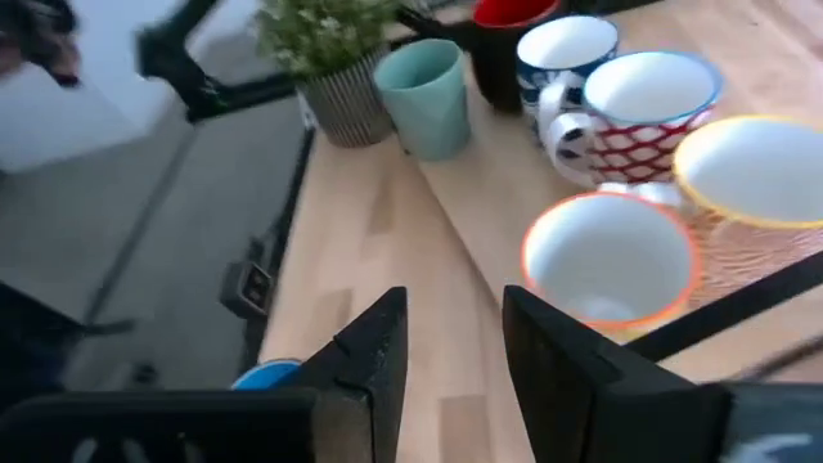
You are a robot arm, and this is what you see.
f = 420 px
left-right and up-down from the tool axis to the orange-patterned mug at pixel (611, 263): Right: 8.9 centimeters / down: 3.4 centimeters
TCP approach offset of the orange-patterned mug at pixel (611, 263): 10.1 centimeters
